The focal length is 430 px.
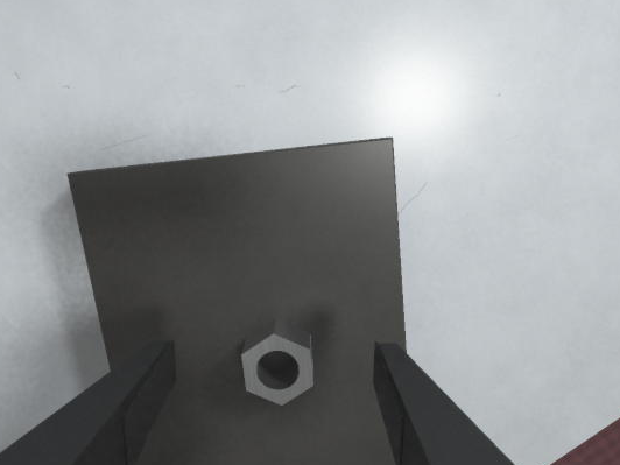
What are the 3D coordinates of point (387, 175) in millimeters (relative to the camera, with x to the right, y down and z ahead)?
(36, -26, 198)

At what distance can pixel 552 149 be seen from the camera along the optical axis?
0.216m

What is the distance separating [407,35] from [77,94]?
0.165 m

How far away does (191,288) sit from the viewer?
21.0cm

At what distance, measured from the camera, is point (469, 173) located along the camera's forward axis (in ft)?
0.718

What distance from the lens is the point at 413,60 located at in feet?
0.680

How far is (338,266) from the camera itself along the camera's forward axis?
207mm

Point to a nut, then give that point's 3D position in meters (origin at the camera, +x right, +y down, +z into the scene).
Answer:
(274, 379), at (-0.018, 0.072, 0.211)

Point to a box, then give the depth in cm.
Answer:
(238, 277), 20.9 cm

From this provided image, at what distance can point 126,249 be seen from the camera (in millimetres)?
206

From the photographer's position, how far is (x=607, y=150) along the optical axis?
0.710ft

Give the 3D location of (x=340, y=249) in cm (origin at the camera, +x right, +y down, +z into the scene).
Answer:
(1.5, 0.8, 20.5)

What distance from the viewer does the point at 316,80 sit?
20.9 centimetres

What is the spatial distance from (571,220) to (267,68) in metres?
0.173
